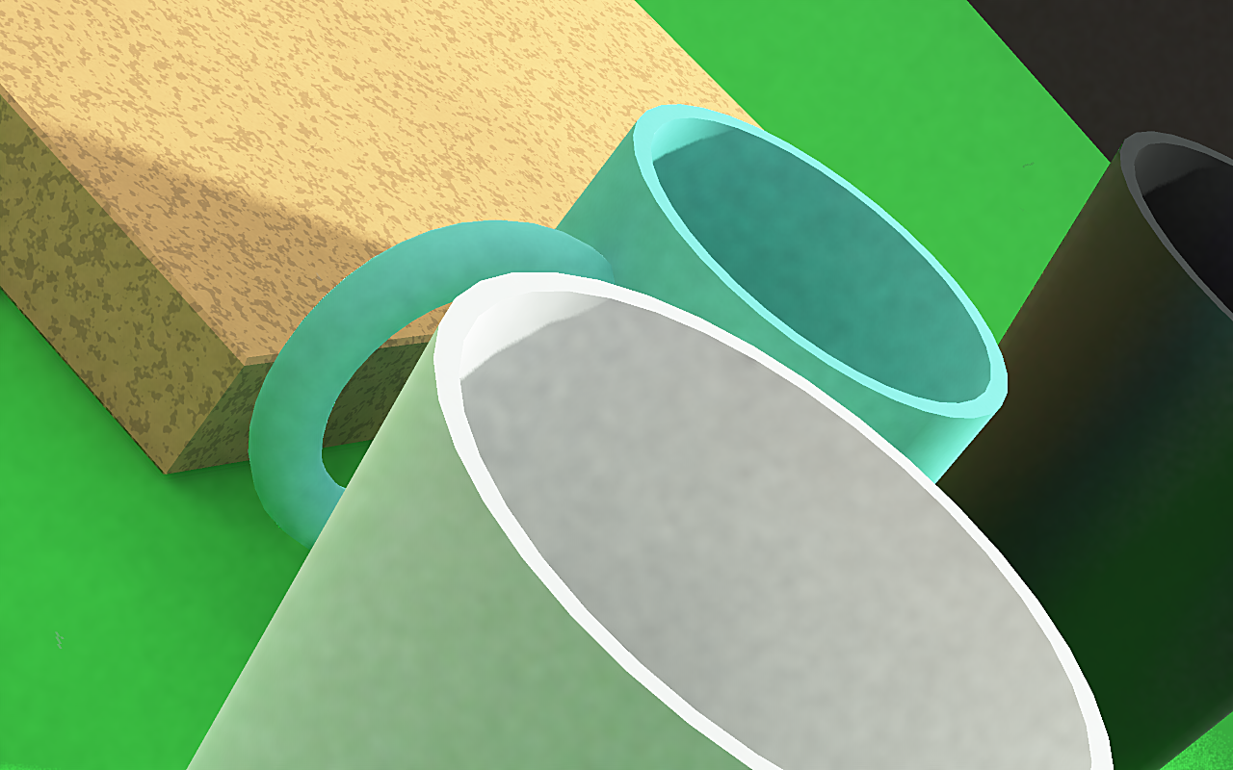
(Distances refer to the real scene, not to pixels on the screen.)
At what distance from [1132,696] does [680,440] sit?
8.47 inches

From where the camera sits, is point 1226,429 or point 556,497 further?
point 1226,429

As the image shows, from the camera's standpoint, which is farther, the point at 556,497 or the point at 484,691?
the point at 556,497

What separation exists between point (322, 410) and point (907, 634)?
10.8cm

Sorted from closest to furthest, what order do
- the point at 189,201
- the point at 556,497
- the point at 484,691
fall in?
the point at 484,691 < the point at 556,497 < the point at 189,201

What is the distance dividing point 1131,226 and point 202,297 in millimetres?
155

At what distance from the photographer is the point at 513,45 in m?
0.672

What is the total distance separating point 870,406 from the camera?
0.482 meters

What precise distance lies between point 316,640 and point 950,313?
19.0 centimetres

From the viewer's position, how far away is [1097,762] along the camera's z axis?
374 mm

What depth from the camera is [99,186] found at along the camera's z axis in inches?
20.90

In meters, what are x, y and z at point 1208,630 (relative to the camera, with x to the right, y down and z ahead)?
(0.097, 0.040, 0.590)

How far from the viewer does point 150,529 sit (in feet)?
1.686

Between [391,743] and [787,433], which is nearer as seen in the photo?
[391,743]

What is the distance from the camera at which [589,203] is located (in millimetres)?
500

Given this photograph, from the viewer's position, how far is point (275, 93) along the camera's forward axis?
1.943ft

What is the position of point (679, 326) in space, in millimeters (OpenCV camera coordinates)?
(7, -6, 397)

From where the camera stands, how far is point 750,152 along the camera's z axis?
0.529 m

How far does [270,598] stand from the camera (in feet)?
1.703

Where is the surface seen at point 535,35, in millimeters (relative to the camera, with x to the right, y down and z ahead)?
(-15, -66, 683)

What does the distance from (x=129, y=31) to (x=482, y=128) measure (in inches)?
3.10

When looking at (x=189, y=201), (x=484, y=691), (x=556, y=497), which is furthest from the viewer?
(x=189, y=201)
